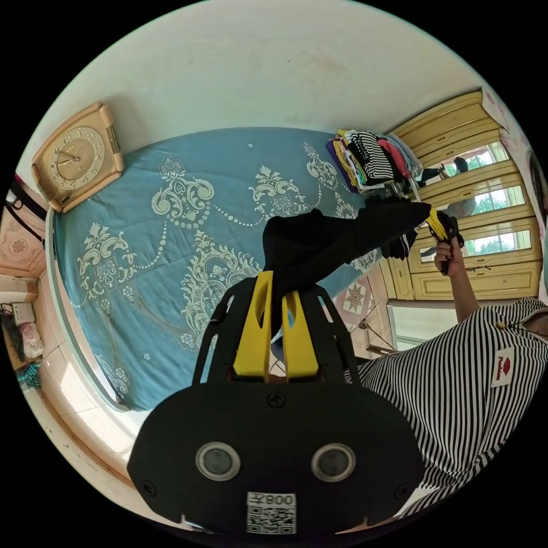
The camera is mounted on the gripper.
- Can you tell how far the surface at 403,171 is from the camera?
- approximately 0.708 m
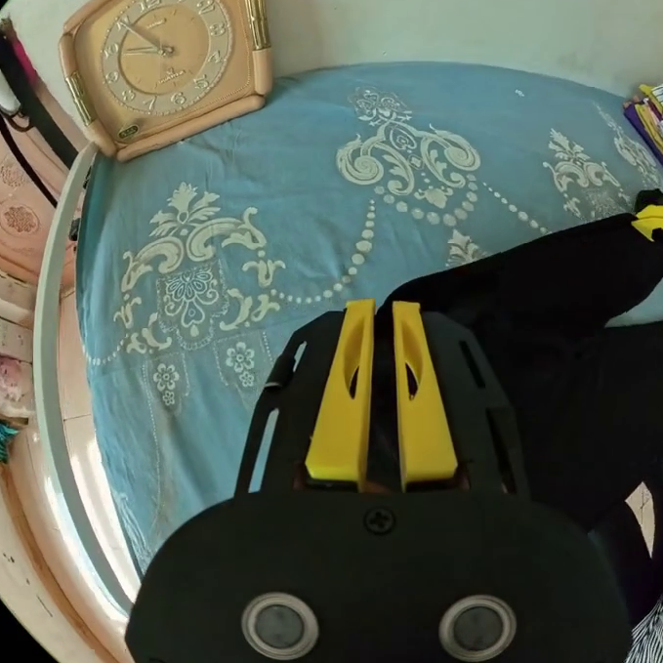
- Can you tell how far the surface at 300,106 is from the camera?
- approximately 0.355 m
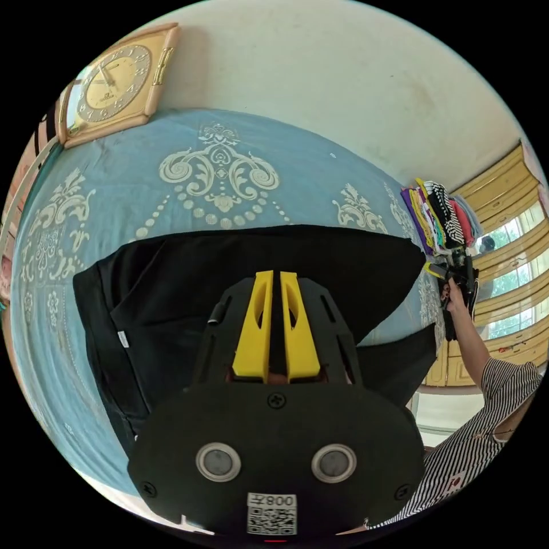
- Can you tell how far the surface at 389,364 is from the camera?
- approximately 0.255 m
